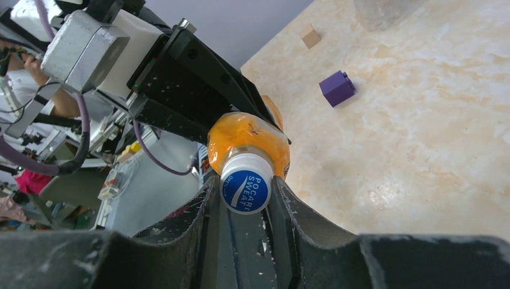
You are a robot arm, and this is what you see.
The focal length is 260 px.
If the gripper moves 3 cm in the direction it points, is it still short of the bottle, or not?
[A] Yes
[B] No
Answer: B
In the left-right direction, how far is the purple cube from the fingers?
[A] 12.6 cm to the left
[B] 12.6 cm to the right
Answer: B
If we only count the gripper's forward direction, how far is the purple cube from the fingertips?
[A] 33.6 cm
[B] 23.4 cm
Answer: B
